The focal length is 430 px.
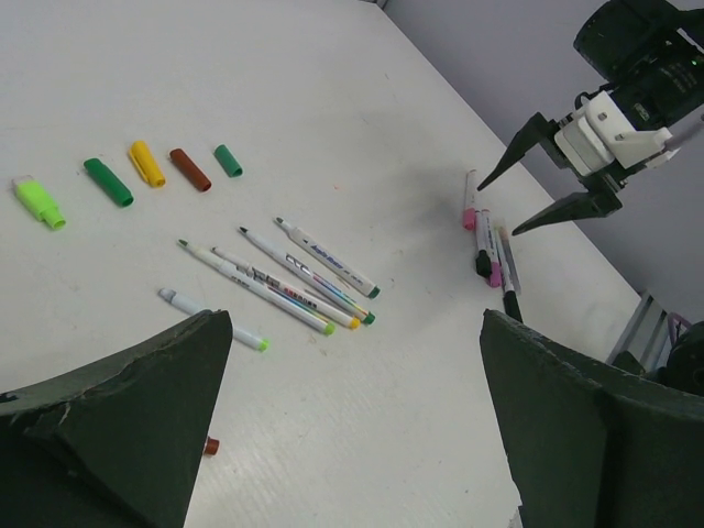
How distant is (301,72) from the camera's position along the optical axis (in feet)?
1.793

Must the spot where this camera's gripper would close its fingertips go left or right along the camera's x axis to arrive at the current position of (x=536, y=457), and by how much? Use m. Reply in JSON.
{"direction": "right", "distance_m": 0.044}

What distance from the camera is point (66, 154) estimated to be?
1.044 feet

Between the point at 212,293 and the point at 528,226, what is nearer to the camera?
the point at 212,293

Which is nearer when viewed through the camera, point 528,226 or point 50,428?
point 50,428

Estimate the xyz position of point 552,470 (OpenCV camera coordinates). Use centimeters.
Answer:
(4.4, 4.4, 9.4)

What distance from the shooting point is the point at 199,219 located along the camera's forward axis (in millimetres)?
344

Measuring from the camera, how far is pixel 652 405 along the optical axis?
0.230 ft

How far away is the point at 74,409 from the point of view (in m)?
0.069

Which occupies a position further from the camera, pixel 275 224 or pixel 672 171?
pixel 672 171

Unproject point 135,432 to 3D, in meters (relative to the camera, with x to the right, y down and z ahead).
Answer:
(-0.045, 0.034, 0.089)

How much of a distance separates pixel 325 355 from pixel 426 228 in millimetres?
218

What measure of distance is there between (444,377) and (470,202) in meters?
0.262

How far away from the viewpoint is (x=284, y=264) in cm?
35.7

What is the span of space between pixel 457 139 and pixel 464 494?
499 millimetres

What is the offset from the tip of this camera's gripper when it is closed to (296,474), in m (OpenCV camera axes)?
(-0.036, 0.113, 0.123)

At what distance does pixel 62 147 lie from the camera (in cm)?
32.0

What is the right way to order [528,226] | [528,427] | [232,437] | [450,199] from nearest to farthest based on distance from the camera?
[528,427] < [232,437] < [528,226] < [450,199]

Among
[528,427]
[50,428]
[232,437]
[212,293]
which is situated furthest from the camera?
[212,293]

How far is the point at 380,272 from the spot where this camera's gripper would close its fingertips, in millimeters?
264

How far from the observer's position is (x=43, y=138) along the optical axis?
31.7cm

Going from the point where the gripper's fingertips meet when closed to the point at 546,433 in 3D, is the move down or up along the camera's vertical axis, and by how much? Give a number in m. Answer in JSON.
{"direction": "down", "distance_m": 0.020}

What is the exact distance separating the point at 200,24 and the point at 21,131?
268 mm

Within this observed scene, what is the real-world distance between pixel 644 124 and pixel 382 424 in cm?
32.0

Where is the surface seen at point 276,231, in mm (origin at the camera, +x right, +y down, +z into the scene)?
(-66, -32, 377)

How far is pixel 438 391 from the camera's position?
367 mm

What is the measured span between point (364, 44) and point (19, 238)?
583mm
